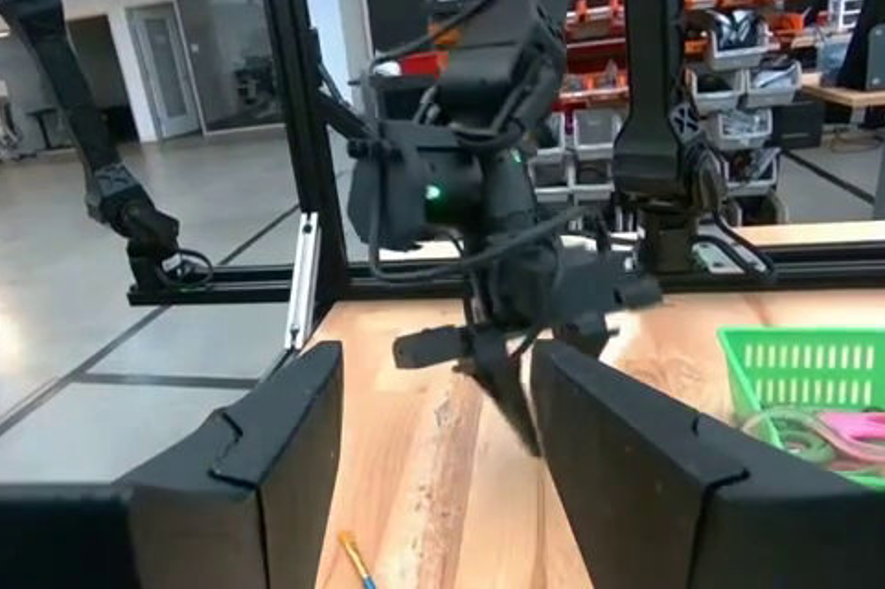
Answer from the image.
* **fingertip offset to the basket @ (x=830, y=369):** 11.6 inches to the right, 6.0 inches down, 9.9 inches forward.
